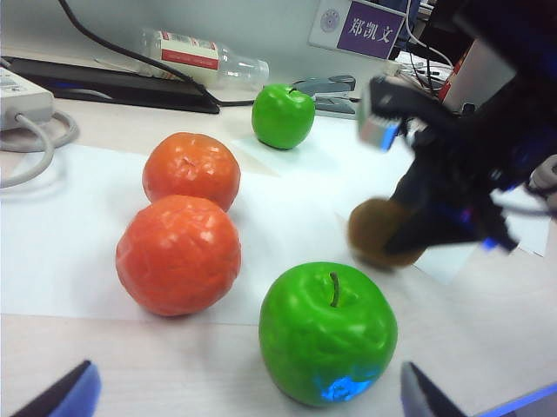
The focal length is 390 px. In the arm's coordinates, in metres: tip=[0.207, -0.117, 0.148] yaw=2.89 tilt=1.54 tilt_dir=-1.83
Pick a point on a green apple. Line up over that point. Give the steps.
Green apple: pixel (327, 334)
Spot straight below the gripper: below the image
Gap right in the image: about 0.047 m
Gap up in the image: about 0.080 m
Image right, in the arm's axes = (cos(yaw), sin(yaw)) = (cos(2.89), sin(2.89)) = (-0.969, 0.249)
Image up, in the arm's axes = (-sin(yaw), cos(yaw)) = (-0.249, -0.969)
Move = gap right * image right + gap up * image up = 0.047 * (-0.969, 0.249) + 0.080 * (-0.249, -0.969) = (-0.065, -0.066) m
New position = tip + move = (0.207, -0.117) + (-0.065, -0.066) = (0.142, -0.183) m
Distance to move = sqrt((-0.065)^2 + (-0.066)^2) = 0.093 m
Lined up to begin with (within 0.02 m)? 0.093 >= 0.02, so no
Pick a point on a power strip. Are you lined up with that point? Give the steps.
Power strip: pixel (22, 87)
Spot straight below the gripper: below the image
Gap right in the image: about -0.231 m
Gap up in the image: about 0.310 m
Image right, in the arm's axes = (cos(yaw), sin(yaw)) = (cos(2.89), sin(2.89)) = (-0.969, 0.249)
Image up, in the arm's axes = (-sin(yaw), cos(yaw)) = (-0.249, -0.969)
Move = gap right * image right + gap up * image up = -0.231 * (-0.969, 0.249) + 0.310 * (-0.249, -0.969) = (0.147, -0.358) m
New position = tip + move = (0.207, -0.117) + (0.147, -0.358) = (0.354, -0.475) m
Distance to move = sqrt(0.147^2 + (-0.358)^2) = 0.387 m
Lined up (within 0.02 m)? 0.387 >= 0.02, so no
